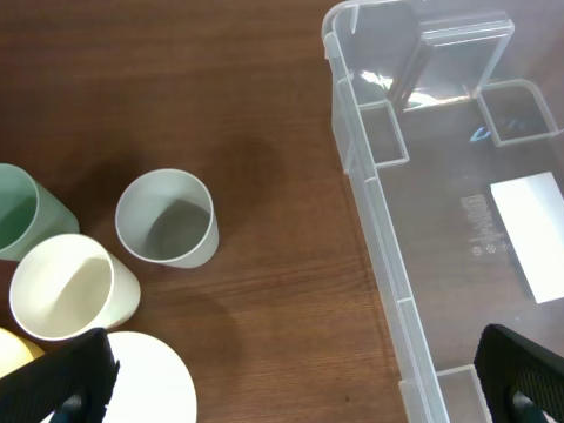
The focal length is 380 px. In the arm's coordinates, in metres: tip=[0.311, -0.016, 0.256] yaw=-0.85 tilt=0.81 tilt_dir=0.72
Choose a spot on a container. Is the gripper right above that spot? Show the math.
Container: pixel (503, 95)
Going straight down, the gripper lands at: (296, 351)
Offset right in the picture ≈ 0.234 m
Offset up in the picture ≈ 0.278 m
Picture right, in the arm's axes = (cos(yaw), sin(yaw)) = (cos(-0.85), sin(-0.85)) = (0.660, -0.751)
Picture up, in the arm's axes = (-sin(yaw), cos(yaw)) = (0.751, 0.660)
Move = offset right · picture right + offset up · picture up = 0.234 · (0.660, -0.751) + 0.278 · (0.751, 0.660) = (0.363, 0.008) m
Target = tip + move = (0.311, -0.016) + (0.363, 0.008) = (0.674, -0.008) m
Length of the move = √(0.363² + 0.008²) = 0.363 m
Lined up (within 0.02 m)? 0.363 ≥ 0.02, so no
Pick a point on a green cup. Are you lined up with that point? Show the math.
Green cup: pixel (1, 213)
Going straight down, the gripper lands at: (296, 351)
Offset right in the picture ≈ -0.273 m
Offset up in the picture ≈ 0.113 m
Picture right, in the arm's axes = (cos(yaw), sin(yaw)) = (cos(-0.85), sin(-0.85)) = (0.660, -0.751)
Picture up, in the arm's axes = (-sin(yaw), cos(yaw)) = (0.751, 0.660)
Move = offset right · picture right + offset up · picture up = -0.273 · (0.660, -0.751) + 0.113 · (0.751, 0.660) = (-0.095, 0.280) m
Target = tip + move = (0.311, -0.016) + (-0.095, 0.280) = (0.216, 0.264) m
Length of the move = √((-0.095)² + 0.280²) = 0.296 m
Lined up (within 0.02 m)? 0.296 ≥ 0.02, so no
